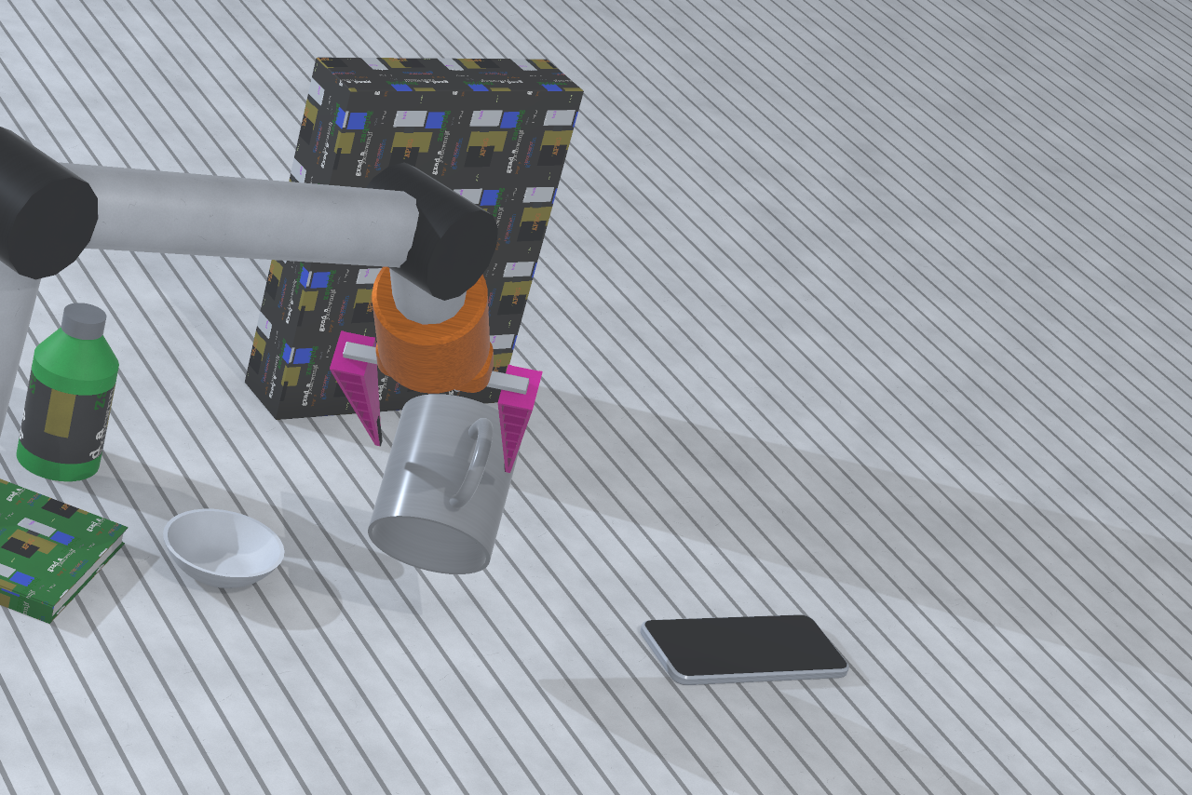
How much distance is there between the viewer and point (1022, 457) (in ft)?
7.732

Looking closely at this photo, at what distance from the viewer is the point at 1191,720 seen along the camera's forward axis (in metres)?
2.041

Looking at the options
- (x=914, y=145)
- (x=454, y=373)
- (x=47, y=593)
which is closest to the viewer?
(x=454, y=373)

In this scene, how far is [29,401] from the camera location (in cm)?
191.7

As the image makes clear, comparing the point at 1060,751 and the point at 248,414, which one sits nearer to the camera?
the point at 1060,751

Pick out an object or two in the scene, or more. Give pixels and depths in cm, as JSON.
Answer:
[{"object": "phone", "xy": [743, 649], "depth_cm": 195.3}, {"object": "bowl", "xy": [223, 547], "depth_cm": 190.2}]

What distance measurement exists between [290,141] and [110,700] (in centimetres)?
93.3

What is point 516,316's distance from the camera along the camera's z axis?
216.1 cm

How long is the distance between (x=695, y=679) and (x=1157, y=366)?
0.872 meters

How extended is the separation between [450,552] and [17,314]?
53.4 centimetres

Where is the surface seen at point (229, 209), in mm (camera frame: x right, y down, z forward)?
(-195, -100, 1435)

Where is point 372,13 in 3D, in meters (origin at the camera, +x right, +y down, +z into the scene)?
(-0.239, -0.411, 2.890)

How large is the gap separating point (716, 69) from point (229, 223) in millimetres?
1629

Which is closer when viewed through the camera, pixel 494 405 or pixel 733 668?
pixel 733 668

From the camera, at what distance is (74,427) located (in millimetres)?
1913

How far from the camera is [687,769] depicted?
1819mm

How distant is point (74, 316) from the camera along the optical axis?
6.210 feet

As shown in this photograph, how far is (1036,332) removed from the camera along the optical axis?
2599 mm
